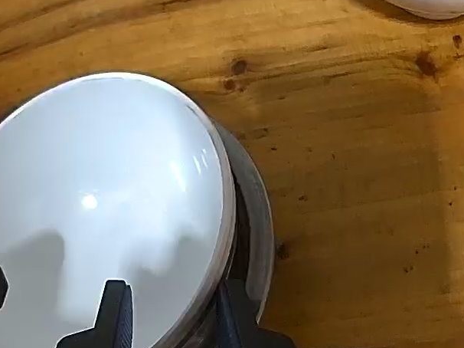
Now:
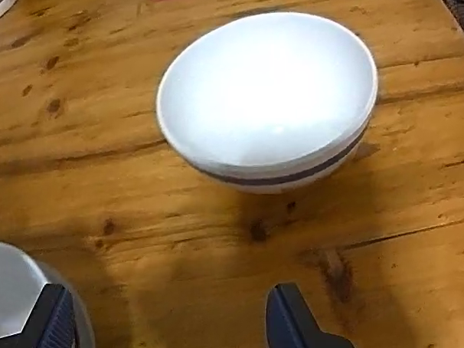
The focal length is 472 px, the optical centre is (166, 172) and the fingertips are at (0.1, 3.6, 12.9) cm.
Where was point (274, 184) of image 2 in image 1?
out of view
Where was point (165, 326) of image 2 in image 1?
[328, 176]
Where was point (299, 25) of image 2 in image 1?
out of view
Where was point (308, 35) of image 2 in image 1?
out of view
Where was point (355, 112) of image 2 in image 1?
out of view
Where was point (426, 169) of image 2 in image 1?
out of view
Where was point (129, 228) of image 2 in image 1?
[264, 64]
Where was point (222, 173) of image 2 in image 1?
out of view
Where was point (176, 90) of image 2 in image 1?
out of view
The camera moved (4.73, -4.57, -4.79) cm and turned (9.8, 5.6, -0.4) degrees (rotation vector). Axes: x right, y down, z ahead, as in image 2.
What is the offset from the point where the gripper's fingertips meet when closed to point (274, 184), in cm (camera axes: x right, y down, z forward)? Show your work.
Match in image 1: out of view, so can't triangulate
Depth by eye ~ 20.8 cm
Right of the camera = (x - centre x) * depth / focal length = (274 - 166) * 20.8 / 472 = 4.8 cm
Down from the camera = (y - centre y) * depth / focal length = (184 - 172) * 20.8 / 472 = 0.5 cm
From the fingertips = (right, down, depth) - fingertips = (4.8, 0.5, 20.8) - (0.1, 3.6, 12.9) = (4.7, -3.1, 7.9) cm
Is that point where the fingertips would close? no
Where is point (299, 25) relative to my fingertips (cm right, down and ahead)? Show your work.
Match in image 1: out of view, so can't triangulate
Depth by eye ~ 24.8 cm
Right of the camera ~ 7.5 cm
Down from the camera ~ -8.2 cm
From the fingertips = (right, down, depth) - fingertips = (7.5, -8.2, 24.8) - (0.1, 3.6, 12.9) = (7.4, -11.8, 11.9) cm
Is that point where the fingertips would close? no
